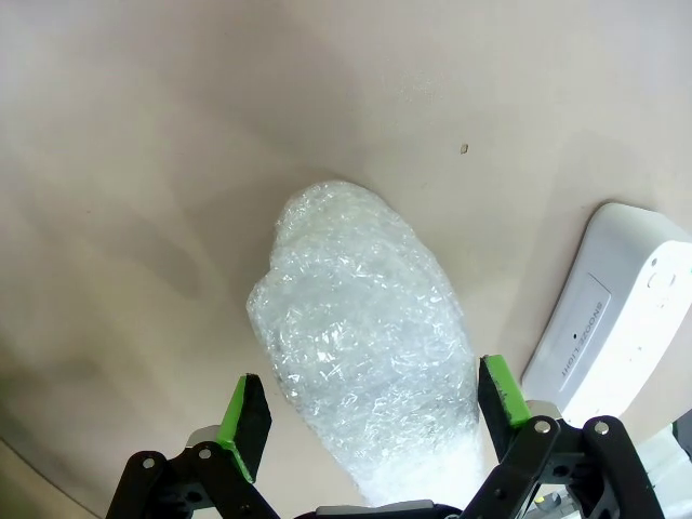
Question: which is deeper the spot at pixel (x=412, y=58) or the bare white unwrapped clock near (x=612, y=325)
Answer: the bare white unwrapped clock near (x=612, y=325)

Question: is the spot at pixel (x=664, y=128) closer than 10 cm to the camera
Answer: no

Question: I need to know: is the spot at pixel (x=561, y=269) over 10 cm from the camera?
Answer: yes

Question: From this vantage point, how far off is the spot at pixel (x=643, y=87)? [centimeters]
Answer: 13.9 cm

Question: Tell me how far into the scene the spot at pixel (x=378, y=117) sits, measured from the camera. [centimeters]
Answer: 14.0 cm

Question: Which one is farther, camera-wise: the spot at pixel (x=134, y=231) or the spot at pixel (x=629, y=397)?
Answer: the spot at pixel (x=629, y=397)

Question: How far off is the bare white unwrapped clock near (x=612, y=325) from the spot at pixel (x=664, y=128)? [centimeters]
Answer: 11.3 cm

